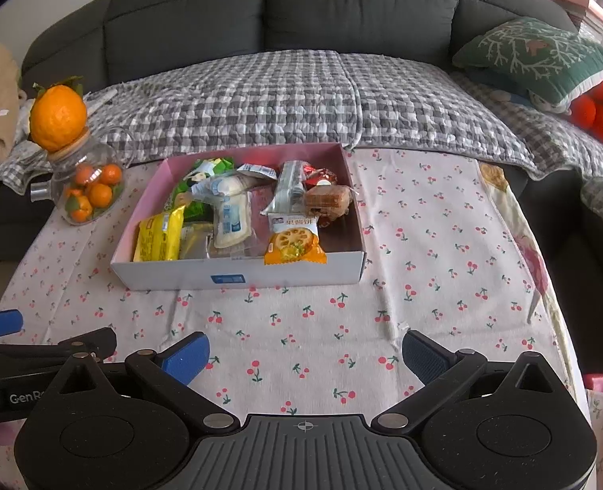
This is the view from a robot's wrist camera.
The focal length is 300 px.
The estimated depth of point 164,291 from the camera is 29.0 cm.
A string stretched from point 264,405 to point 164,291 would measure 16.2 cm.
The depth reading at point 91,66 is 73.6 cm.
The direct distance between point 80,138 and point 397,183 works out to 46.5 cm.
